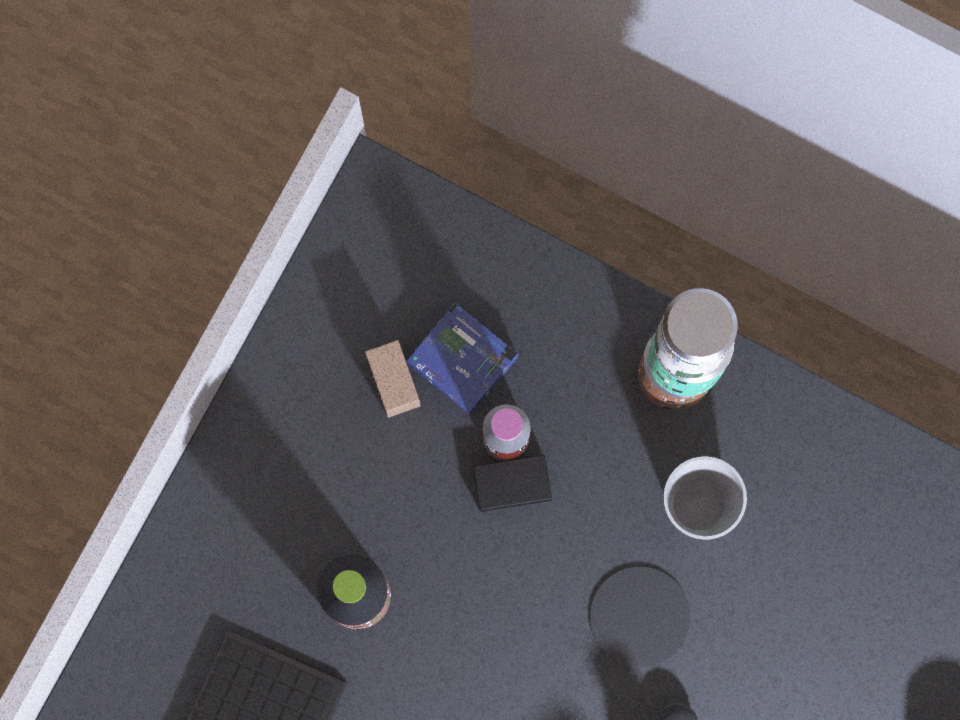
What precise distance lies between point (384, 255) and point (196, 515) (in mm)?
322

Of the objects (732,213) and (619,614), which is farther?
(732,213)

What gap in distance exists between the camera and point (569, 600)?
2.781 metres

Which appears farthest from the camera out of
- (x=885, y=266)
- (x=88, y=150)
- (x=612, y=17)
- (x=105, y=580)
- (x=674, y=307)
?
(x=88, y=150)

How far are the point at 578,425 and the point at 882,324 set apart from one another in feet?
3.316

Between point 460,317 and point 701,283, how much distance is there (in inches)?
40.71

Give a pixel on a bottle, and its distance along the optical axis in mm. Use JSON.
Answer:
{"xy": [506, 432], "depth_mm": 2680}

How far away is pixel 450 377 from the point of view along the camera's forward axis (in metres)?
2.785

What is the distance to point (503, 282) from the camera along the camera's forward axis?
111.20 inches

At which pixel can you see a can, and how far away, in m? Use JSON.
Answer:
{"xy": [695, 333], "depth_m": 2.472}

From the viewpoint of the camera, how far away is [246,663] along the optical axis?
275.7cm

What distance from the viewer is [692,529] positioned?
2785mm

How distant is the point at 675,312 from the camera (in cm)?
247.4

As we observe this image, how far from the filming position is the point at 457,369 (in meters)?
2.786

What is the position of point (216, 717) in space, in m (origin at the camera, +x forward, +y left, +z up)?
(2.753, 0.259, -0.351)

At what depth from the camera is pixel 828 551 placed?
2.788 meters

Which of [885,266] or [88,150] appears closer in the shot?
[885,266]

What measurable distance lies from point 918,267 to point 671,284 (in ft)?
1.748

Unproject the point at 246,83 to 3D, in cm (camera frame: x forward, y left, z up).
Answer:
(381.3, 31.8, 37.6)
